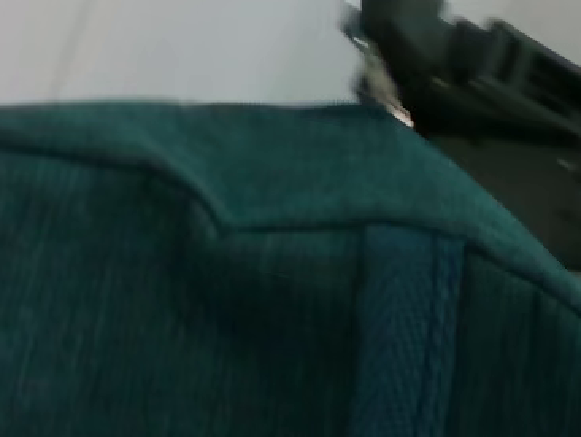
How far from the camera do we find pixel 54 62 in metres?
0.583

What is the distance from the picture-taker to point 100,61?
621mm

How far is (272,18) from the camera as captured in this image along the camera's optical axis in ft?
2.605

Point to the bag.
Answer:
[148, 390]

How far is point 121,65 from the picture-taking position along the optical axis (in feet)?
2.105

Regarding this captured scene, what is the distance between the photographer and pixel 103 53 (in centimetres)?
62.1

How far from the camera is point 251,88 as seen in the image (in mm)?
812

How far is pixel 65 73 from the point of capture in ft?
1.954

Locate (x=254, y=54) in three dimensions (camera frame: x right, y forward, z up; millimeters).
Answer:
(-29, 794, 133)

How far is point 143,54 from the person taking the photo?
2.160 ft
